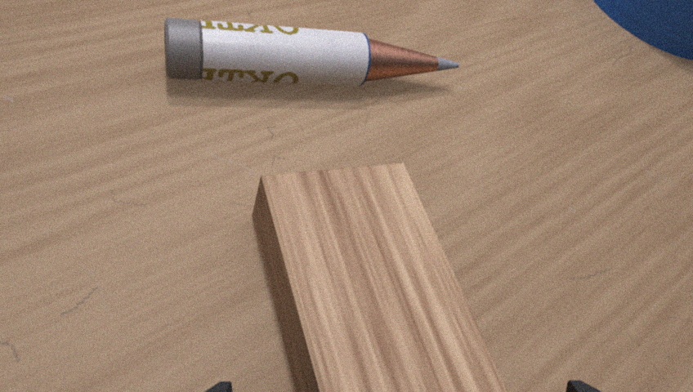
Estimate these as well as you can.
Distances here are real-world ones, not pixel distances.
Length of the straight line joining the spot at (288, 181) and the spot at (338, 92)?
~0.068 meters
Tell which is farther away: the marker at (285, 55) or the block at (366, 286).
the marker
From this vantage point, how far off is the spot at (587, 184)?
~0.195 meters
